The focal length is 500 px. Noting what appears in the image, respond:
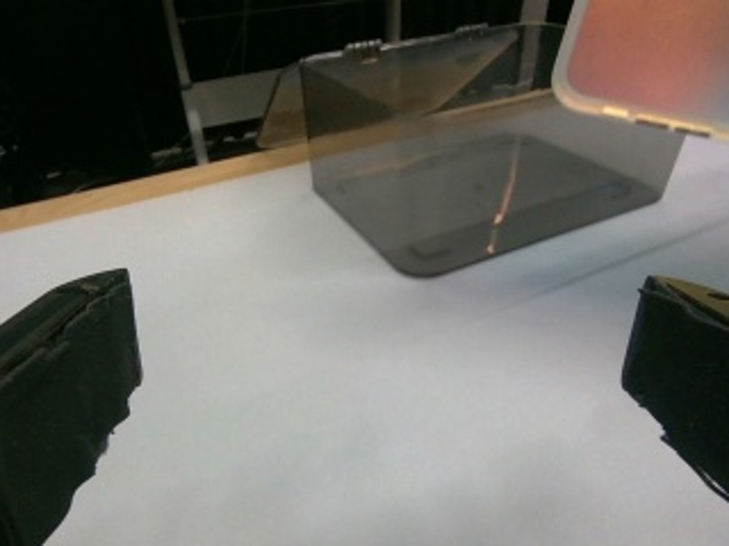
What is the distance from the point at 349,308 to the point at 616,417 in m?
0.139

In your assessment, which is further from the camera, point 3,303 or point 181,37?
point 181,37

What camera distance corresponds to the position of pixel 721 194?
0.380 m

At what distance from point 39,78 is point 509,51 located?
5.538 ft

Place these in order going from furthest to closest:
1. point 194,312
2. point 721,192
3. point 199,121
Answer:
point 199,121, point 721,192, point 194,312

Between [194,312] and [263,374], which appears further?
[194,312]

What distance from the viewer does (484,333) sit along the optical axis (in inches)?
10.29

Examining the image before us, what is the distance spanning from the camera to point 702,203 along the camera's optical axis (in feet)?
1.206

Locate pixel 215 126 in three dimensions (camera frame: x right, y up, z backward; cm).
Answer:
(-53.5, 52.5, -173.9)

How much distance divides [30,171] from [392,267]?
1.864 metres

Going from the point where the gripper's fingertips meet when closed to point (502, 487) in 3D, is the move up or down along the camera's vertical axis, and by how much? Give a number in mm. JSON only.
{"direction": "down", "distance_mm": 75}

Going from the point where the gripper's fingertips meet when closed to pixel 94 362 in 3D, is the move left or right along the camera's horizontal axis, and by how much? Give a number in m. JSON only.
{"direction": "left", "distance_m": 0.043}

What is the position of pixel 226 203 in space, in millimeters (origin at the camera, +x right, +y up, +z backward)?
(-110, 55, -388)

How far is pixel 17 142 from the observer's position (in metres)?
1.615

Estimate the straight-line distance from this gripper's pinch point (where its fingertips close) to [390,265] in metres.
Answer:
0.201

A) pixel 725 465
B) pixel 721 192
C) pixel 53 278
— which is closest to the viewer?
pixel 725 465

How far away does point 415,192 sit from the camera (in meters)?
0.266

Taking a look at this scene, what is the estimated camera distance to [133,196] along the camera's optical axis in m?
0.444

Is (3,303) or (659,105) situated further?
(3,303)

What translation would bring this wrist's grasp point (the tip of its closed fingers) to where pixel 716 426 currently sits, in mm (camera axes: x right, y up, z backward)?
(43, -12, 48)

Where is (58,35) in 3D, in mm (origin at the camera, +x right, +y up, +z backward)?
(-940, 731, -1453)

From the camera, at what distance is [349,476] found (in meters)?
0.195

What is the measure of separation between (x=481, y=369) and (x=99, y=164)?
5.876 ft

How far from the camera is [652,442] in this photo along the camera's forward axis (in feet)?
0.681

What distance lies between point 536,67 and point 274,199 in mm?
266

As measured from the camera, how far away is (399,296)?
11.29 inches

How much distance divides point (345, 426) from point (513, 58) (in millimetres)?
373
